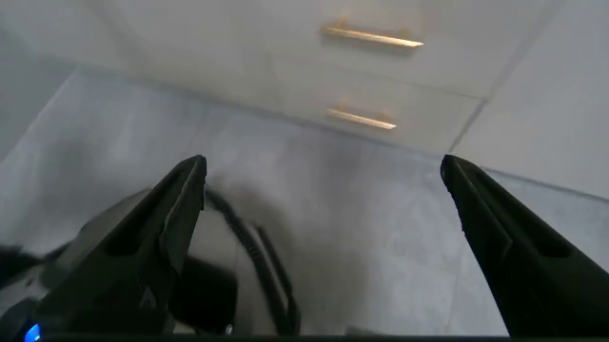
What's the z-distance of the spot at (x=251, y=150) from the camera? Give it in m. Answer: around 0.88 m
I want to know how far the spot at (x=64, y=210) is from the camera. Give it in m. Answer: around 0.91 m
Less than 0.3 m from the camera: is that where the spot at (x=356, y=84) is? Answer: nope
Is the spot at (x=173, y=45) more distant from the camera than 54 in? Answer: nope
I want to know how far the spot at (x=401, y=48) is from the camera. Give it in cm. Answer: around 50 cm
